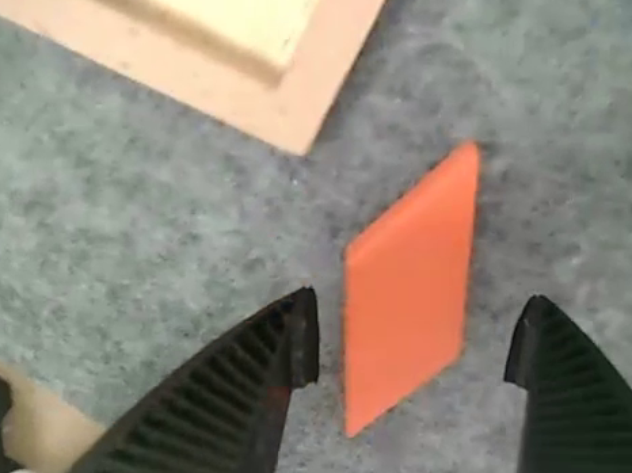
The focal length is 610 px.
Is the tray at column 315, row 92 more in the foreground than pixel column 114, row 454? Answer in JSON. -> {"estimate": false}
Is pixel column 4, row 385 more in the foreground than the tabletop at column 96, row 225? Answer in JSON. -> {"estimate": false}
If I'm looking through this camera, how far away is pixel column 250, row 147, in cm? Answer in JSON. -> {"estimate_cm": 12.3}
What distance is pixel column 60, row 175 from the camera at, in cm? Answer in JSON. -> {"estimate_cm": 12.9}
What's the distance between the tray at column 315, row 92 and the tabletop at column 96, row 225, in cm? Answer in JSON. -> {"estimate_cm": 5.8}
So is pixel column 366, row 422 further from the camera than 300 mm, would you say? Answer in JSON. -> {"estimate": false}
